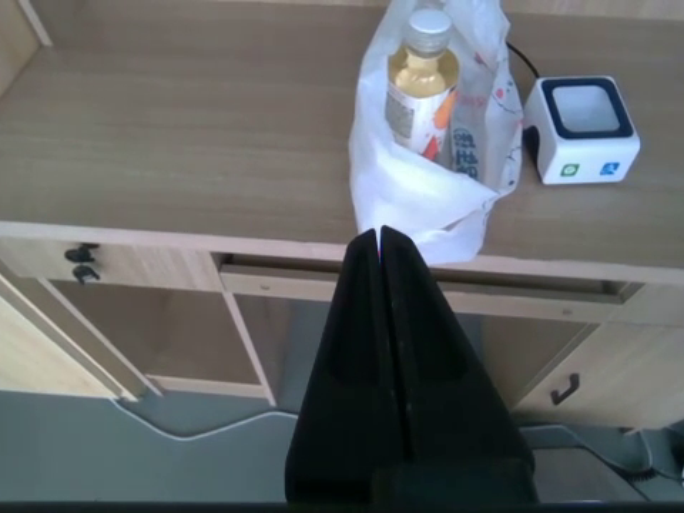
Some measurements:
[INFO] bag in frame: yes
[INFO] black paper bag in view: no
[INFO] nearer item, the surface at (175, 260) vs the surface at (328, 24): the surface at (175, 260)
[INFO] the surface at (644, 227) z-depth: 51.4 cm
